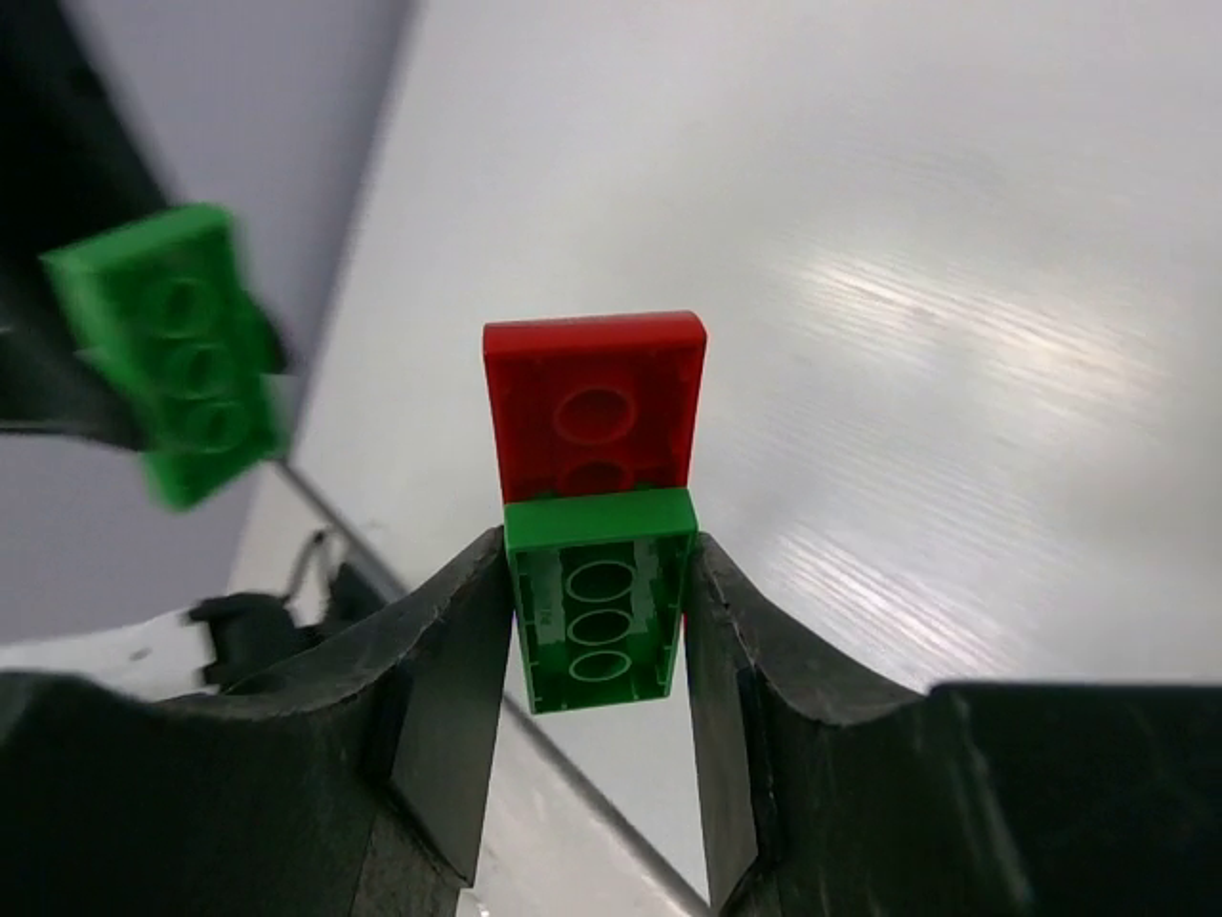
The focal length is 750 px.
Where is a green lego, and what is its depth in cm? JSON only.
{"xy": [155, 300], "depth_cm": 13.8}
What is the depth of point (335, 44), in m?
0.677
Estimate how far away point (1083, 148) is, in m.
0.295
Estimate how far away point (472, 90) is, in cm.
58.8
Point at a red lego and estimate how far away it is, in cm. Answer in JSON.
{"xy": [592, 396], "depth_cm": 12.3}
